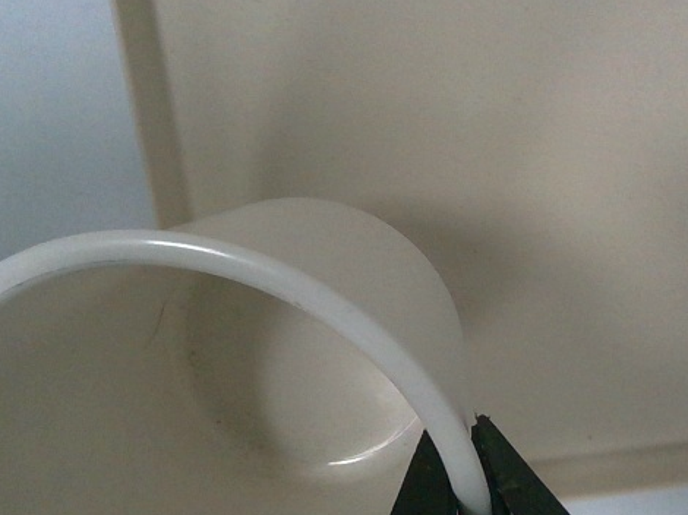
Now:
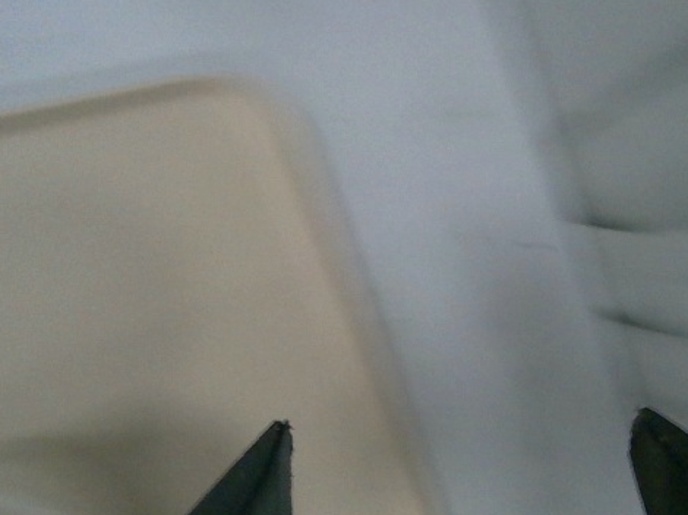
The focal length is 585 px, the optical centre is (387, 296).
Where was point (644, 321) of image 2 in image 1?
out of view
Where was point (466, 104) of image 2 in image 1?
out of view
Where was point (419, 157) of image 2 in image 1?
out of view
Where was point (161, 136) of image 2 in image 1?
out of view
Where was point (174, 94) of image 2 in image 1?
out of view
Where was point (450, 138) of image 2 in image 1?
out of view
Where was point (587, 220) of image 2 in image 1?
out of view
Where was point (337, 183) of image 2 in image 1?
out of view
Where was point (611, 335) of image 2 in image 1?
out of view
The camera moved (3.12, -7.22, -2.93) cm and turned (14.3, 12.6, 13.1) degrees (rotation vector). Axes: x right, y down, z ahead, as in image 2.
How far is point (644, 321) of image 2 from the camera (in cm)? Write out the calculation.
In image 1: out of view, so can't triangulate
Estimated depth ≈ 31.6 cm
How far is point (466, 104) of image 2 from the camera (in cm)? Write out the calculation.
In image 1: out of view, so can't triangulate
Estimated depth ≈ 29.1 cm
